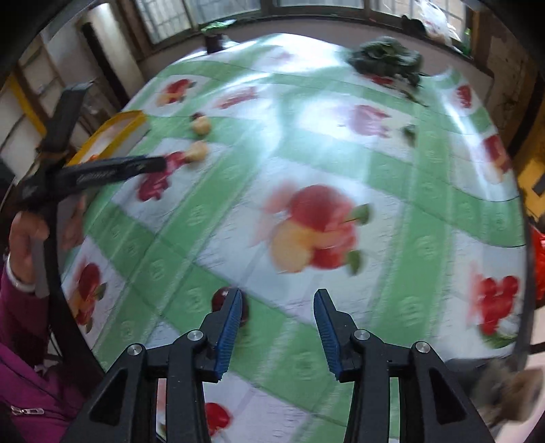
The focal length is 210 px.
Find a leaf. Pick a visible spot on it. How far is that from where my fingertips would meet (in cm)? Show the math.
Where the fingertips would meet: at (275, 299), depth ≈ 12.9 cm
Leaf: at (354, 257), depth ≈ 15.5 cm
Ahead = object depth − fingertip depth = 15.5 − 12.9 = 2.6 cm
Right of the fingertips ≈ 6.2 cm
Down from the fingertips ≈ -2.4 cm
Distance = √(ahead² + right² + down²) = √(2.6² + 6.2² + (-2.4)²) = 7.1 cm
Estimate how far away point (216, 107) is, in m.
0.29
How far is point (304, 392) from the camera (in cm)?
11.7
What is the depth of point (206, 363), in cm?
6.6
